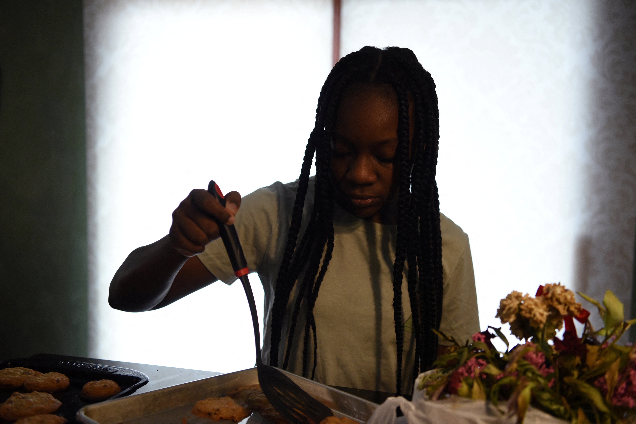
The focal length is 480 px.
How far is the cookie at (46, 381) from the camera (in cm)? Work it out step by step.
Edge pixels: (23, 383), (69, 380)
Actual size ≈ 8.2 cm
Size in pixels = √((69 - 23)² + (383 - 380)²) = 46 px
Distance from the camera = focal length × actual size / size in pixels = 480 × 8.2 / 46 = 85.6 cm
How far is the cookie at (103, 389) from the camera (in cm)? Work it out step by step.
Edge pixels: (80, 394), (120, 388)
Actual size ≈ 7.1 cm
Size in pixels = √((120 - 80)² + (394 - 388)²) = 40 px
Distance from the camera = focal length × actual size / size in pixels = 480 × 7.1 / 40 = 85.2 cm
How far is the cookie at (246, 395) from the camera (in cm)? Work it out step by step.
Edge pixels: (227, 393), (270, 406)
Actual size ≈ 7.2 cm
Size in pixels = √((270 - 227)² + (406 - 393)²) = 45 px
Distance from the camera = focal length × actual size / size in pixels = 480 × 7.2 / 45 = 76.8 cm
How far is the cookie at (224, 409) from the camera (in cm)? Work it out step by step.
Edge pixels: (191, 409), (251, 411)
Actual size ≈ 8.8 cm
Size in pixels = √((251 - 191)² + (411 - 409)²) = 60 px
Distance from the camera = focal length × actual size / size in pixels = 480 × 8.8 / 60 = 70.4 cm
